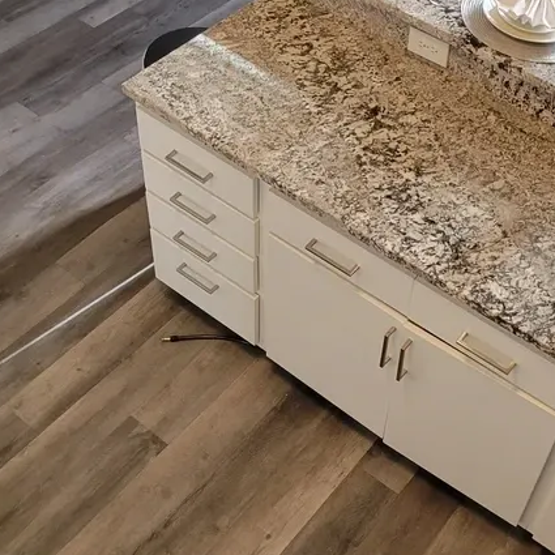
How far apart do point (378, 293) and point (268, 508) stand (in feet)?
2.27

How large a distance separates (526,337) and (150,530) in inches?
43.0

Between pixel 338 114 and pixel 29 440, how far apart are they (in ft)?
3.77

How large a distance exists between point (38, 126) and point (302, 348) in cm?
139

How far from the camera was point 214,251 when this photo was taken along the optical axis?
93.3 inches

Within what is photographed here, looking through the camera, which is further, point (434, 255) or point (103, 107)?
point (103, 107)

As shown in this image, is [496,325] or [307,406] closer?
[496,325]

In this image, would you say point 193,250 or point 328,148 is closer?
point 328,148

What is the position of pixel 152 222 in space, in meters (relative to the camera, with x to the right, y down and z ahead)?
(-0.32, -0.15, 2.52)

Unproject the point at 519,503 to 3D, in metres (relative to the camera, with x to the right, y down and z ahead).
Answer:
(0.55, 0.51, 2.15)

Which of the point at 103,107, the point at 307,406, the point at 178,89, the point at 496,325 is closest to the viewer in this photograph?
the point at 496,325

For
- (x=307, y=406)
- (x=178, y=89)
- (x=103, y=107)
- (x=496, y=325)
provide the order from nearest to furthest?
1. (x=496, y=325)
2. (x=178, y=89)
3. (x=307, y=406)
4. (x=103, y=107)

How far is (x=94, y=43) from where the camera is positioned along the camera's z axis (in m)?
3.51

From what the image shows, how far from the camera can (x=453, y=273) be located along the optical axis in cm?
179

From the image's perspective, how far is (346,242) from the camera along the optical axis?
6.39 feet

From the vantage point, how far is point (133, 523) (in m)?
2.36

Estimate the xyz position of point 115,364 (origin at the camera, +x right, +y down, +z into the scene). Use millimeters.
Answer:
(-423, 224, 2627)

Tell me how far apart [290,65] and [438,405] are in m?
0.84

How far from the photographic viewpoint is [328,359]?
2307 mm

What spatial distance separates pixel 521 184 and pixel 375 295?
390mm

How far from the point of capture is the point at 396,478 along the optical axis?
242cm

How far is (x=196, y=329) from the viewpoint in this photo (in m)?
2.70

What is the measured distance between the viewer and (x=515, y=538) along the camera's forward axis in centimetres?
231
